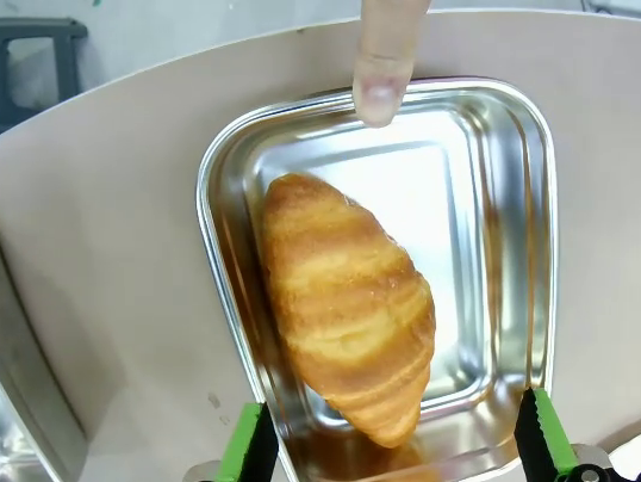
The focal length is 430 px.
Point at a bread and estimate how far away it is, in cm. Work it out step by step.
Pixel: (346, 304)
Edges: (276, 328), (430, 290)
Size in pixels = √((430 - 276)² + (328 - 290)²) = 159 px
True size ≈ 6.7 cm
Distance = focal length × true size / size in pixels = 430 × 6.7 / 159 = 18.1 cm
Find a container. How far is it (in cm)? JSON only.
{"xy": [524, 215], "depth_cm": 16.7}
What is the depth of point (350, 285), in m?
0.17
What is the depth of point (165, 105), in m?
0.17
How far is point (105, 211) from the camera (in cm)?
18.0
